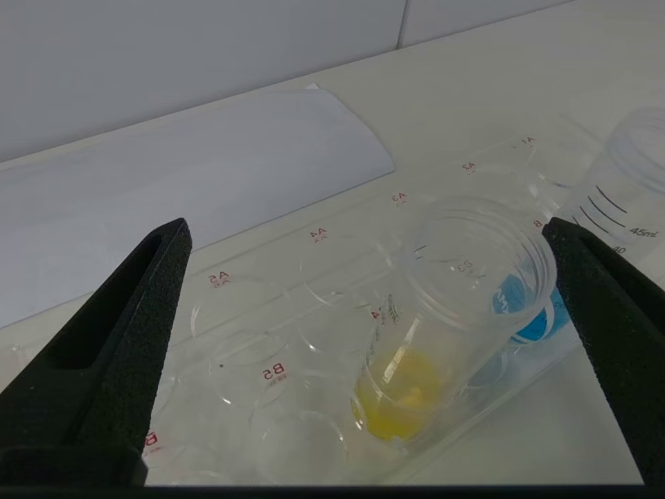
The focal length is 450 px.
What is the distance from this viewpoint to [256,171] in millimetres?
270

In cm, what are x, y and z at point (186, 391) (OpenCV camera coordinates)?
(-6.2, 6.0, 18.9)

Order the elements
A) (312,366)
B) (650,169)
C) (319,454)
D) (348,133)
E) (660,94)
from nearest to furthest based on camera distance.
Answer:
(650,169)
(319,454)
(312,366)
(348,133)
(660,94)

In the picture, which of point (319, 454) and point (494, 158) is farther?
point (494, 158)

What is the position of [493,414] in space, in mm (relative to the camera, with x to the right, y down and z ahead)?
(71, 73, 197)

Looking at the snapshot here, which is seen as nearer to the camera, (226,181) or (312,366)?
(312,366)

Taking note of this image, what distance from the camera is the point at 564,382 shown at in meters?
0.209

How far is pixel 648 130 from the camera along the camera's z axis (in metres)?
0.127

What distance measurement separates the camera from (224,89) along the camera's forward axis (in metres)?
0.314

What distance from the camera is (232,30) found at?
0.932 ft

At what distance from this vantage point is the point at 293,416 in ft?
0.613

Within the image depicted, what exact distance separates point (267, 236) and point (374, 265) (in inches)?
2.34

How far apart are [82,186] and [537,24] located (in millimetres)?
417

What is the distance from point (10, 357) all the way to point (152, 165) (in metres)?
0.125

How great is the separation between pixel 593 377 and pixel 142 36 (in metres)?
0.301

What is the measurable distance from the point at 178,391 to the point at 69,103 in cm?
18.7

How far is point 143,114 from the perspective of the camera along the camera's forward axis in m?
0.294

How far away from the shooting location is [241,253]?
234 mm

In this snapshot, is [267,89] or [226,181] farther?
[267,89]

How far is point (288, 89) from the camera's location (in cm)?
32.4

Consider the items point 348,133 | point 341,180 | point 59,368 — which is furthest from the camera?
point 348,133

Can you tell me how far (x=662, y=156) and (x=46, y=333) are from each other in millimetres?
243

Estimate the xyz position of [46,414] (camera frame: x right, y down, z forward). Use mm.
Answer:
(-41, 24, 64)
